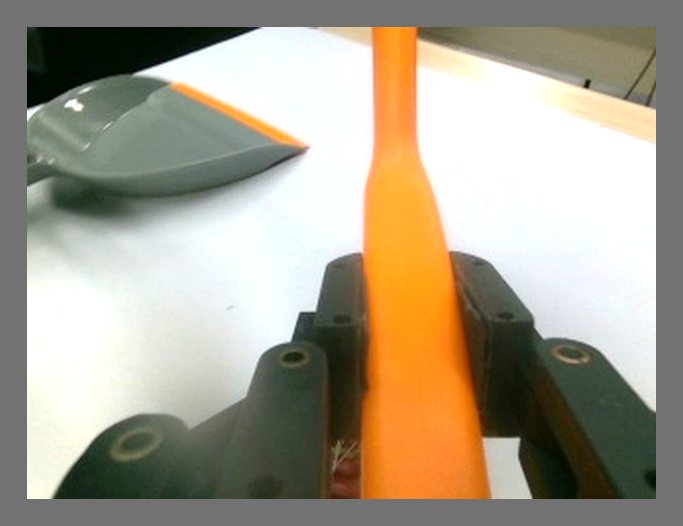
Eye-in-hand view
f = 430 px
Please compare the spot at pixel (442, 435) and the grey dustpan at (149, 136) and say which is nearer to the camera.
The spot at pixel (442, 435).
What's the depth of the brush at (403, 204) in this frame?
Approx. 9.6 centimetres.
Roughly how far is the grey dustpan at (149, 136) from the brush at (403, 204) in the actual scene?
Approx. 31.6 centimetres.
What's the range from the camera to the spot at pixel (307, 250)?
Approx. 24.9 centimetres.
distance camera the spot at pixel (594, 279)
Approx. 21.7 centimetres.
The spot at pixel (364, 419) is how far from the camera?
Approx. 7.6 centimetres.
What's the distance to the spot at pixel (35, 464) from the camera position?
Approx. 17.8 centimetres.
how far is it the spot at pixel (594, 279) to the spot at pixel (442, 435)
Approx. 19.0 centimetres.
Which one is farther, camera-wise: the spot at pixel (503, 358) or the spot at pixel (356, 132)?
The spot at pixel (356, 132).
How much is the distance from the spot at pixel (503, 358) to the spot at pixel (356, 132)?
Approx. 28.8 centimetres.
